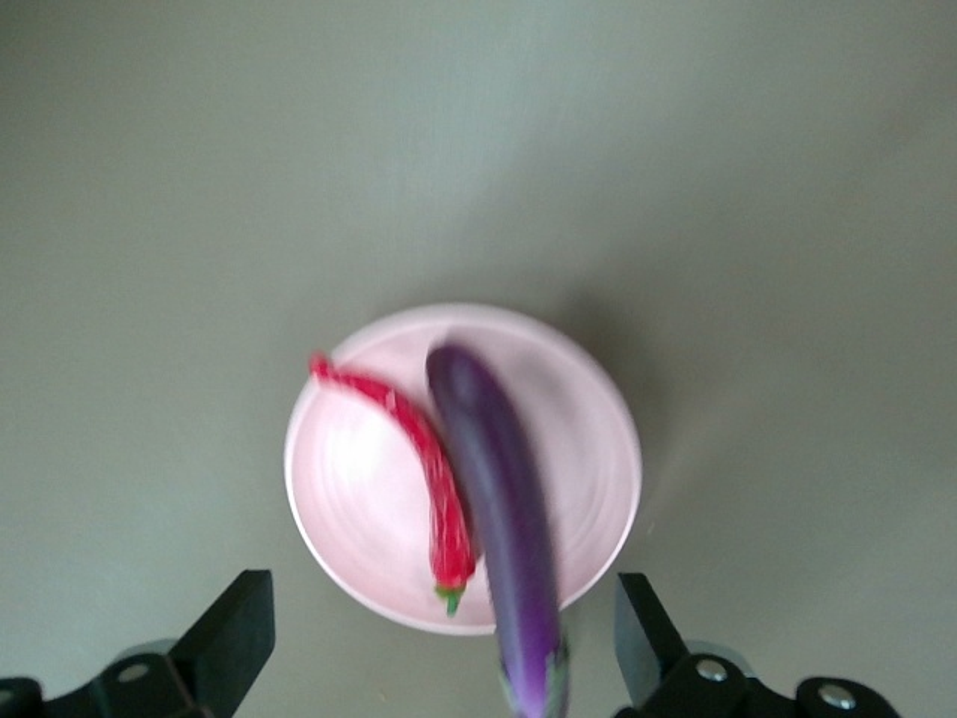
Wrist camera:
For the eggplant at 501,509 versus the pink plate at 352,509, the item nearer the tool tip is the eggplant.
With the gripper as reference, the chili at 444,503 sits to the left.
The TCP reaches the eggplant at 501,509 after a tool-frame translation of 0.02 metres to the right, 0.03 metres down and 0.14 metres forward.
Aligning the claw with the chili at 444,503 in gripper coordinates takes 0.01 metres to the left and 0.03 metres down.
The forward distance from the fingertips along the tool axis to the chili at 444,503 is 0.16 metres.
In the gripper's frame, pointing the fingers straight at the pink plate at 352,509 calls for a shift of 0.07 metres to the left and 0.04 metres down.
